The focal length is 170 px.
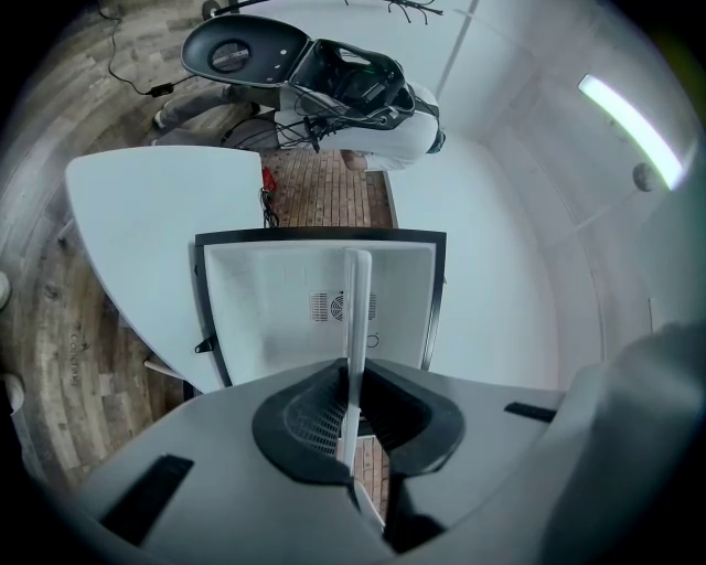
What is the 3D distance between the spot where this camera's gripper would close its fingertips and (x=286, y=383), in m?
0.055

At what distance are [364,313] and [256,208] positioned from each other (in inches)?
23.95

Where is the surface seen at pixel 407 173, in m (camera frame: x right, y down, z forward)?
(0.452, -0.881, 1.200)

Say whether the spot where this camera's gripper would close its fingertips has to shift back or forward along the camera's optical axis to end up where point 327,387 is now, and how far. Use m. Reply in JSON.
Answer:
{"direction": "back", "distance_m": 0.029}

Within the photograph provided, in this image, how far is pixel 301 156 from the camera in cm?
133.6

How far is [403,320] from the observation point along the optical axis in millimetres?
392

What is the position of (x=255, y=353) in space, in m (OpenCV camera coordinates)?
(-0.269, 0.203, 0.401)

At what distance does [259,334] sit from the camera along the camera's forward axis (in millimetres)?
441

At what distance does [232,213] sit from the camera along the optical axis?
1.244 feet

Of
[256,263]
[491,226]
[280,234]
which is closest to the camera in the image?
[280,234]

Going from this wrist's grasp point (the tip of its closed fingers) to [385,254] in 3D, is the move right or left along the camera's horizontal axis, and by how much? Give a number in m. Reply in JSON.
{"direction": "right", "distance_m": 0.088}

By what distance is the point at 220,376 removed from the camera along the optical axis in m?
0.282

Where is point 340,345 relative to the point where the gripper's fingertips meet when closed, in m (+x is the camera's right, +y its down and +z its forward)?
(-0.049, 0.161, 0.412)

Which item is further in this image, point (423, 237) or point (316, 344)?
point (316, 344)

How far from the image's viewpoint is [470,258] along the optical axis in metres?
1.030

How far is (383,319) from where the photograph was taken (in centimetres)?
51.2

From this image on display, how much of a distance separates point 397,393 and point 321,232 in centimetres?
23.5

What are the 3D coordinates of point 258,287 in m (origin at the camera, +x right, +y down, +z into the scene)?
(-0.273, 0.020, 0.445)

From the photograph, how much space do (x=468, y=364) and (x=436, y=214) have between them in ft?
3.410

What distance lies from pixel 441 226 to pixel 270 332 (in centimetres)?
120.8

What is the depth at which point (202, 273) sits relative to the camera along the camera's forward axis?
9.38 inches

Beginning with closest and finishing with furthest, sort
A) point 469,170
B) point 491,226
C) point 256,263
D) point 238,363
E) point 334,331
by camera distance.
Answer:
point 238,363 → point 256,263 → point 334,331 → point 491,226 → point 469,170

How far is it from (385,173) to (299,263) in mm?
1202

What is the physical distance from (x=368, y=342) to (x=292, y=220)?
96.8 centimetres

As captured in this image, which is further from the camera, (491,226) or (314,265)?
(491,226)

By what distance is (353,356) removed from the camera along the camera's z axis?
95mm
